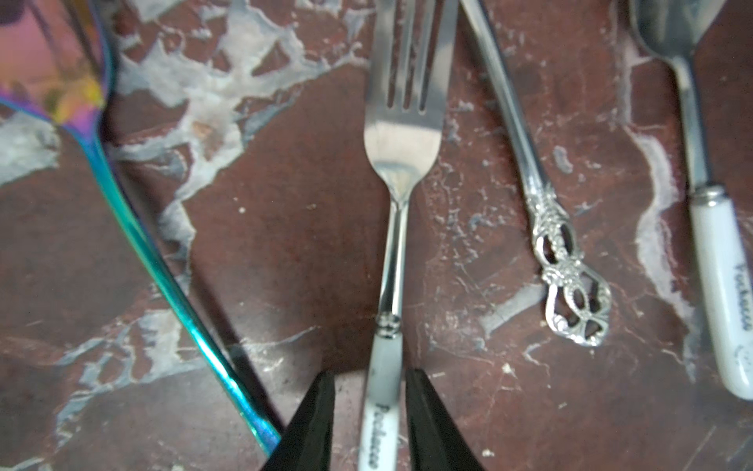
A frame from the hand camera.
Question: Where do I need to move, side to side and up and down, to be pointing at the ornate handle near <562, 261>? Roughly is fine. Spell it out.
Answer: Seven centimetres to the right, four centimetres up.

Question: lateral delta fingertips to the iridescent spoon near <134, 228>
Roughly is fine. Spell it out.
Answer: Seven centimetres to the left.

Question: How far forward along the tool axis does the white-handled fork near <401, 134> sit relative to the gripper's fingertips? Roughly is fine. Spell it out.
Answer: Two centimetres.

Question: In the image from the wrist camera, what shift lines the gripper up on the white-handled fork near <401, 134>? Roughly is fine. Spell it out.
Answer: One centimetre to the right, eight centimetres up.

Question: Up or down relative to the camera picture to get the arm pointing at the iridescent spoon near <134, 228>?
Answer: Up.

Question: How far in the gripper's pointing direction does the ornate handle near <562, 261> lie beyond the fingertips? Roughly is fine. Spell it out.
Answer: Two centimetres.

